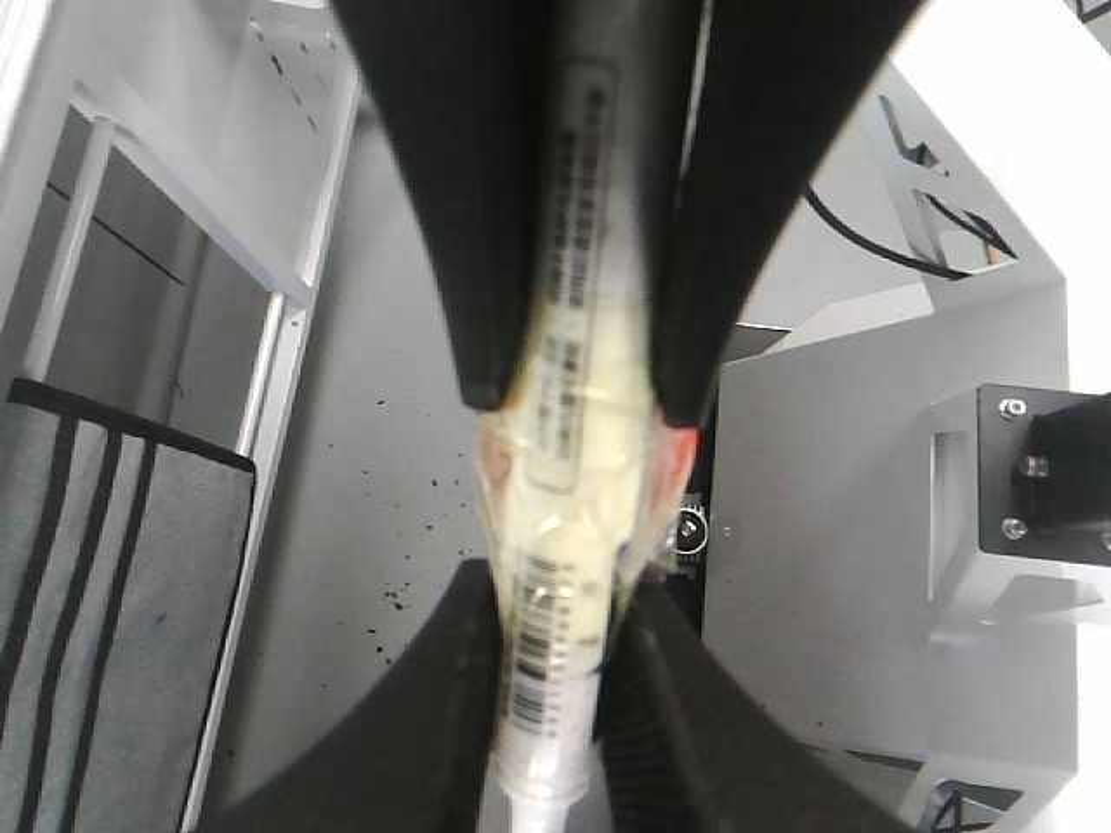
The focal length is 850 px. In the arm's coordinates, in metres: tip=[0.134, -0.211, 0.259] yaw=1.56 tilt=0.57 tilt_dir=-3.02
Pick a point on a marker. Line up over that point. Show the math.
Marker: pixel (565, 504)
Spot straight below the gripper: (553, 625)
Gap right in the image ≈ 0.003 m
Gap up in the image ≈ 0.014 m
Image right, in the arm's axes = (cos(yaw), sin(yaw)) = (cos(1.56), sin(1.56)) = (0.011, 1.000)
Image up, in the arm's axes = (-sin(yaw), cos(yaw)) = (-1.000, 0.011)
Move = gap right × image right + gap up × image up = 0.003 × (0.011, 1.000) + 0.014 × (-1.000, 0.011) = (-0.014, 0.003) m
Goal = tip + move = (0.134, -0.211) + (-0.014, 0.003) = (0.120, -0.208) m
Length of the move = √((-0.014)² + 0.003²) = 0.014 m
Lined up already (within 0.02 m)? 0.014 < 0.02, so yes
